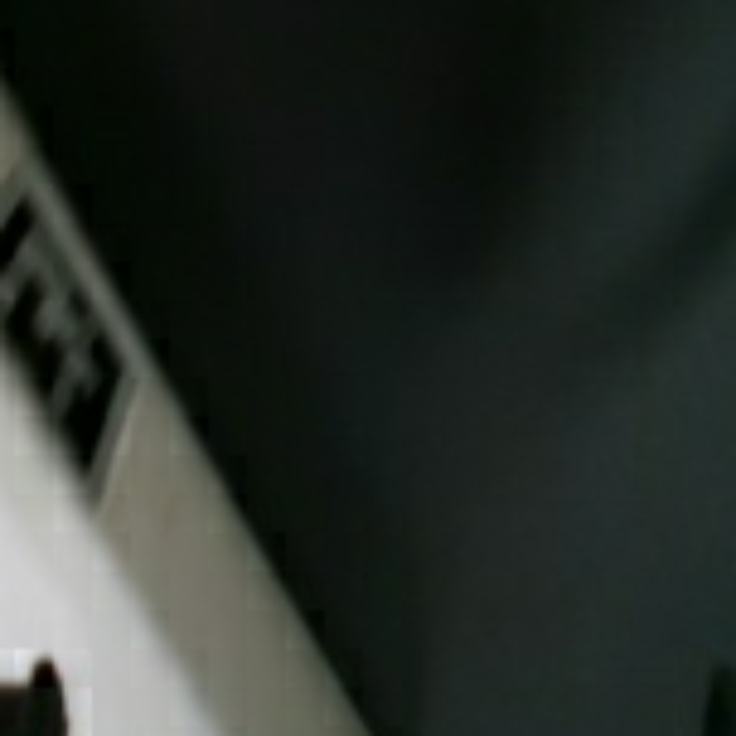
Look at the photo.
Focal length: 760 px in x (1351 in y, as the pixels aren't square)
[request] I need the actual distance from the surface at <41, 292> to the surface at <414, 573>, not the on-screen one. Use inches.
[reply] 3in
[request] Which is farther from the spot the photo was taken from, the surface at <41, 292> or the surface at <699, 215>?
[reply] The surface at <699, 215>
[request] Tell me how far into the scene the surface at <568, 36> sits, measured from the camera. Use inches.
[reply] 5in
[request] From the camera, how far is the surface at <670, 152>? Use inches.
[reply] 5in
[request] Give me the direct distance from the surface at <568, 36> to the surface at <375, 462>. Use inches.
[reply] 2in
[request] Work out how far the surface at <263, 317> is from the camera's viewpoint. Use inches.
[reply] 5in
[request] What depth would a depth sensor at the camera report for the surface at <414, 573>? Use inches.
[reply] 5in
